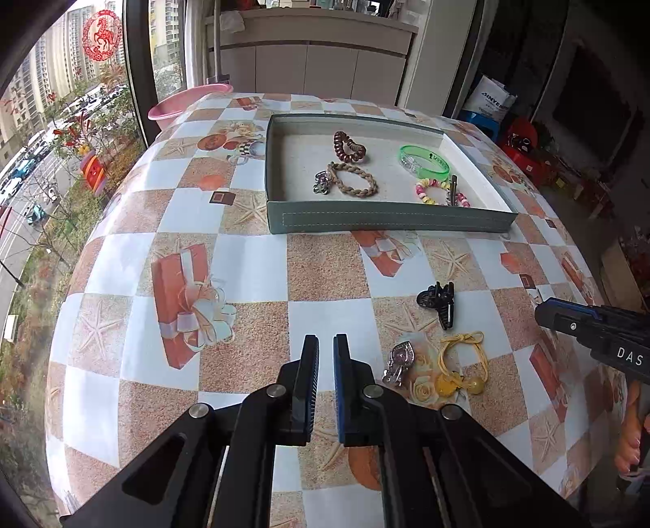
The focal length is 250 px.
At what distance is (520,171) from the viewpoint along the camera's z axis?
0.403 metres

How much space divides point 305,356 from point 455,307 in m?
0.153

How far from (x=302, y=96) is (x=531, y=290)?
56.9 centimetres

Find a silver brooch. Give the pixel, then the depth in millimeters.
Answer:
[400, 362], 162 millimeters

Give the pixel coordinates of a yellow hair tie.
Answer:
(463, 366)

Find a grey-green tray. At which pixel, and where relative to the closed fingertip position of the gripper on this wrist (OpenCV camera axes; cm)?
(382, 221), offset (5.0, -8.6, 9.1)

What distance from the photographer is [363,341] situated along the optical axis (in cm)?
17.2

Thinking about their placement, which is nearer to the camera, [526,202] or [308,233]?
[308,233]

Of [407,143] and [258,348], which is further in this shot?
[407,143]

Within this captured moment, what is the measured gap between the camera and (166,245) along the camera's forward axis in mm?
187

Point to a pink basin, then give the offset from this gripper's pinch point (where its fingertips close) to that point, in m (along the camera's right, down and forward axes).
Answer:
(179, 104), offset (-0.714, -0.870, 0.699)

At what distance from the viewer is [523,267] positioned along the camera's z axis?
236 mm

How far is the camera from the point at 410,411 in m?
0.068

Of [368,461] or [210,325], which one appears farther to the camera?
[210,325]

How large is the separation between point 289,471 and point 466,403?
133 millimetres

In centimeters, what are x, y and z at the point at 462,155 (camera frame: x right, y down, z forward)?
(21.2, -19.2, 31.9)

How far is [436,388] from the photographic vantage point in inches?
6.02

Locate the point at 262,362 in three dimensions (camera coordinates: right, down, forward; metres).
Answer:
(-0.043, 0.056, 0.154)

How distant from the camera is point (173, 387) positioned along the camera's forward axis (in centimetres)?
13.1

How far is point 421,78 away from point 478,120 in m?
0.522

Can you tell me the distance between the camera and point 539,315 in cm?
14.2
